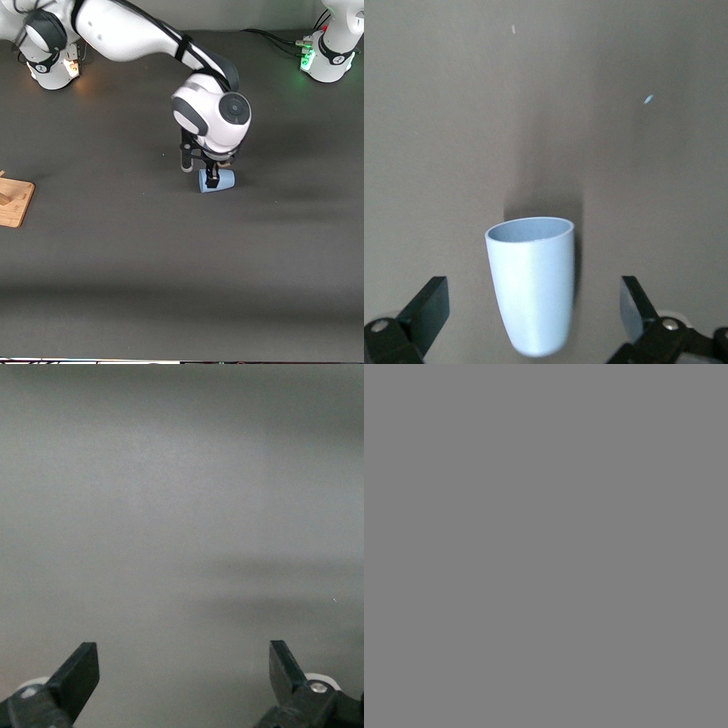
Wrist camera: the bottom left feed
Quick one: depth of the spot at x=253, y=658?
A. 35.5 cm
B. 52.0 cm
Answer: B.
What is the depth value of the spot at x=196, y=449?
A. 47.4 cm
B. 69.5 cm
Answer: A.
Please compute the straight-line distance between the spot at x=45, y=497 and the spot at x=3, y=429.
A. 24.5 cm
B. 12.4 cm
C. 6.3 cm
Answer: B.
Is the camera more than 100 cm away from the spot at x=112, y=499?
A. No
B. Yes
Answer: A.
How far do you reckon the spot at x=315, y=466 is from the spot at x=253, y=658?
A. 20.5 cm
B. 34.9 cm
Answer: B.
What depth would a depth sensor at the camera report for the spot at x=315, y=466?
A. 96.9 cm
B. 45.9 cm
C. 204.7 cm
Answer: B.
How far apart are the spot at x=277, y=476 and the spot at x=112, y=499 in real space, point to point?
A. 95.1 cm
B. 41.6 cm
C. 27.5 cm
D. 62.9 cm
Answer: C.
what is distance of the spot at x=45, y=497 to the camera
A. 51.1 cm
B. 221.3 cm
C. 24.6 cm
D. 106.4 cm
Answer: A.
